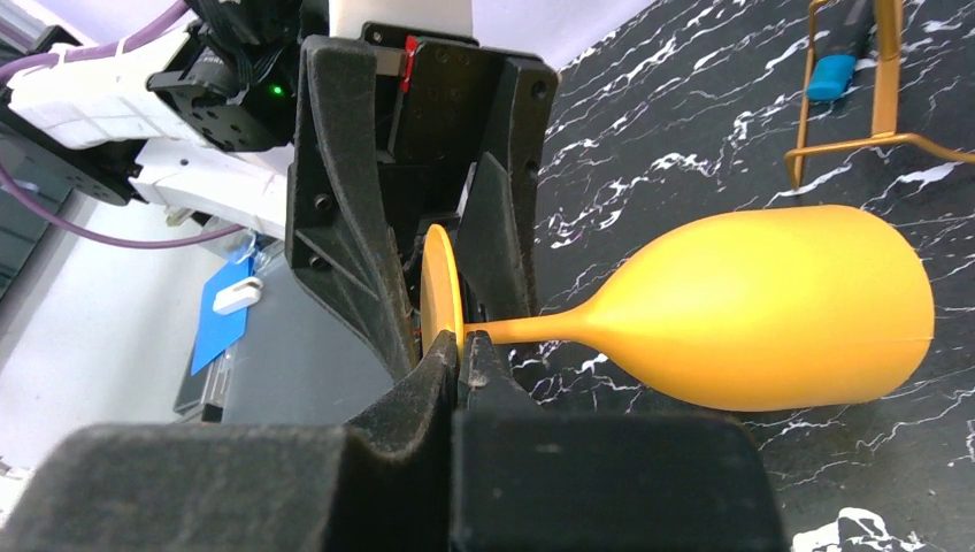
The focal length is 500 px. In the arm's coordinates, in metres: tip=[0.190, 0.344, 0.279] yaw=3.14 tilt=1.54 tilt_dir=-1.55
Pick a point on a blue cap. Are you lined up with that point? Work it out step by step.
Blue cap: at (834, 68)
Where the gripper would land if lowered vertically: (710, 510)
Error right in the image ≈ 0.190 m
Error up in the image ≈ 0.293 m
Image right, in the arm's axes = (cos(yaw), sin(yaw)) = (cos(3.14), sin(3.14)) = (-1.000, 0.002)
Image up, in the arm's axes = (-sin(yaw), cos(yaw)) = (-0.002, -1.000)
Move = error right · image right + error up · image up = 0.190 · (-1.000, 0.002) + 0.293 · (-0.002, -1.000) = (-0.191, -0.293) m
New position = tip + move = (0.190, 0.344) + (-0.191, -0.293) = (-0.001, 0.051) m
Length of the move = √((-0.191)² + (-0.293)²) = 0.350 m
Lined up (within 0.02 m)? 0.350 ≥ 0.02, so no
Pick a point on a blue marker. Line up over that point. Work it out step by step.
Blue marker: at (847, 39)
Where the gripper would land if lowered vertically: (710, 510)
Error right in the image ≈ 0.209 m
Error up in the image ≈ 0.317 m
Image right, in the arm's axes = (cos(yaw), sin(yaw)) = (cos(3.14), sin(3.14)) = (-1.000, 0.002)
Image up, in the arm's axes = (-sin(yaw), cos(yaw)) = (-0.002, -1.000)
Move = error right · image right + error up · image up = 0.209 · (-1.000, 0.002) + 0.317 · (-0.002, -1.000) = (-0.210, -0.317) m
New position = tip + move = (0.190, 0.344) + (-0.210, -0.317) = (-0.020, 0.027) m
Length of the move = √((-0.210)² + (-0.317)²) = 0.380 m
Already lined up (within 0.02 m)? 0.380 ≥ 0.02, so no
